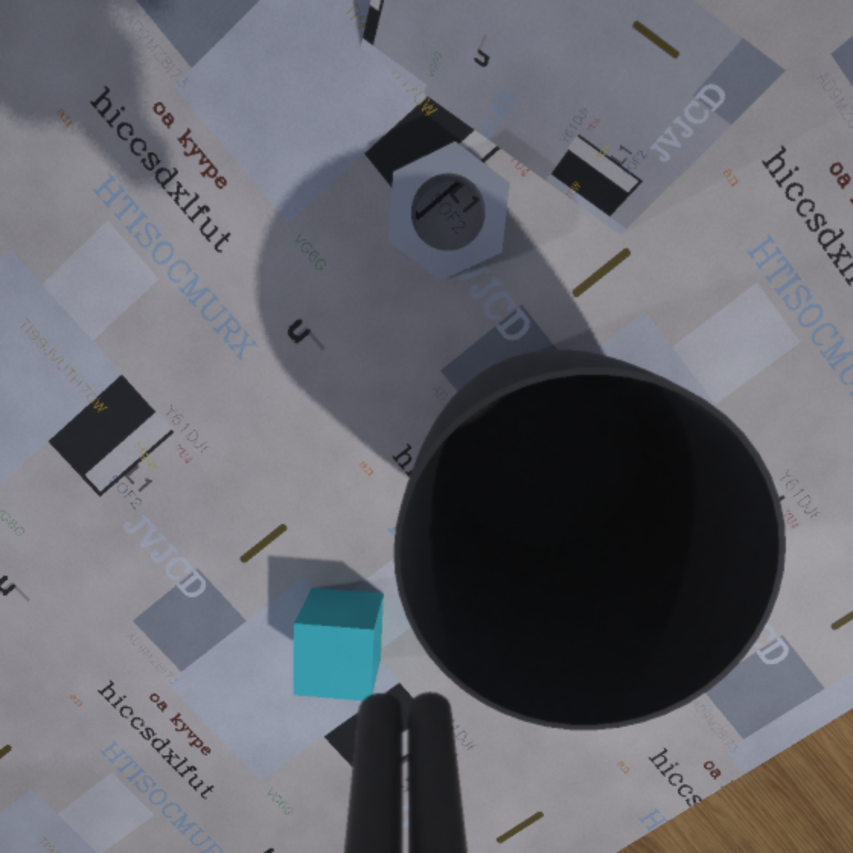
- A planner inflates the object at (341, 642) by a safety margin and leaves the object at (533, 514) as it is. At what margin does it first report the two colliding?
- 4.5 centimetres
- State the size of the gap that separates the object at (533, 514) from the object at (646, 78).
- 4.7 centimetres
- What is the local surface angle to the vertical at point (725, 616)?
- 1°
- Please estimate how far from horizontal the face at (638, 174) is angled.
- 57°
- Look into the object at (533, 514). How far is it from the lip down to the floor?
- 9.7 centimetres
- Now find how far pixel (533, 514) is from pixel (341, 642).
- 8.6 centimetres
